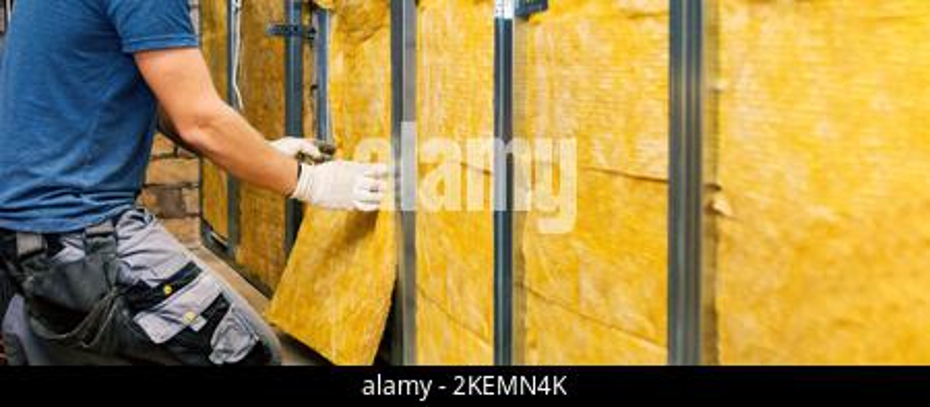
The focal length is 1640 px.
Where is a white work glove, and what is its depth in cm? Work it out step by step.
Position in the image: (342, 184)
Edge pixels: (298, 184), (387, 184)
Span in pixels = 387 - 298 = 89 px
Physical span ≈ 18.0 cm
Depth = focal length × physical span / span in pixels = 1640 × 18.0 / 89 = 331.7 cm
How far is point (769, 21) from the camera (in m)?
2.318
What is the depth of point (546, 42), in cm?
279.3
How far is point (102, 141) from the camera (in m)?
2.929
